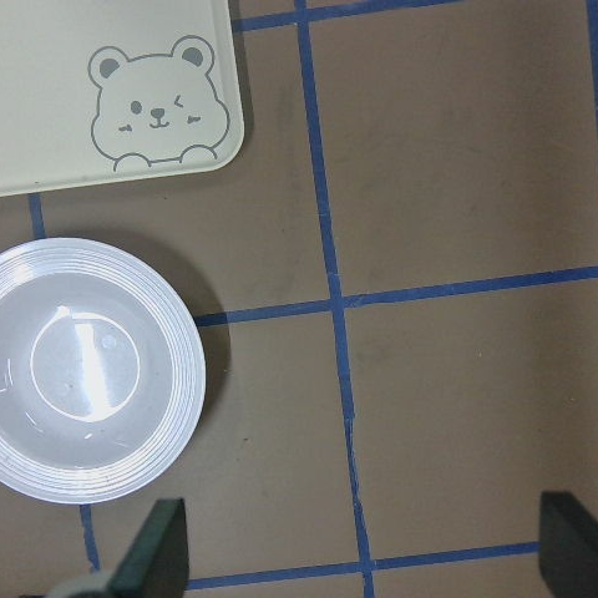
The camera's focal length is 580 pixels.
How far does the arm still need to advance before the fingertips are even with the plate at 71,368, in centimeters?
33.5 centimeters.

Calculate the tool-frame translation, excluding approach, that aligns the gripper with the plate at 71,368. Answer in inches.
Left: 8.8 inches, down: 1.5 inches.

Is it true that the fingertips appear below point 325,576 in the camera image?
No.

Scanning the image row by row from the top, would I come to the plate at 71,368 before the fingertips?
Yes.

